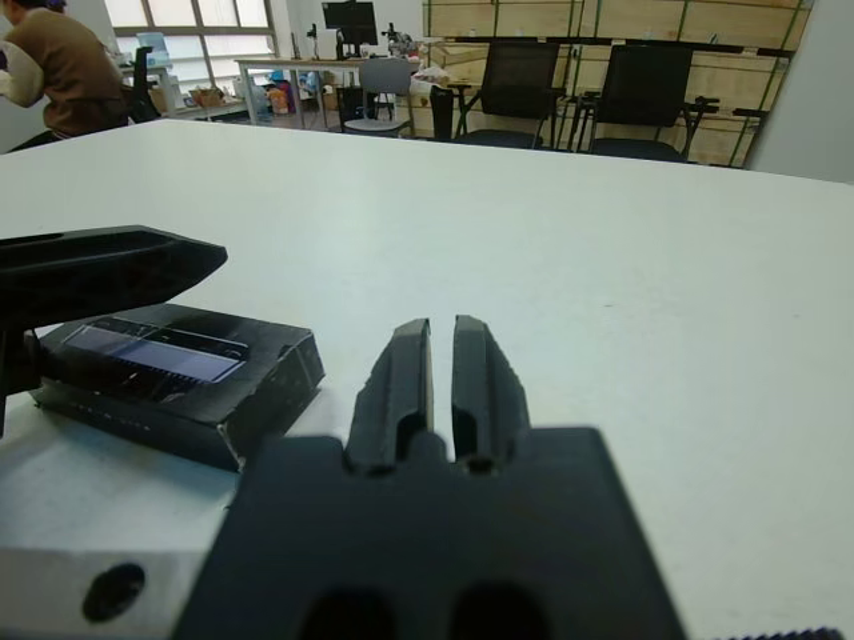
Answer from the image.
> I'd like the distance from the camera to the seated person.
1.61 m
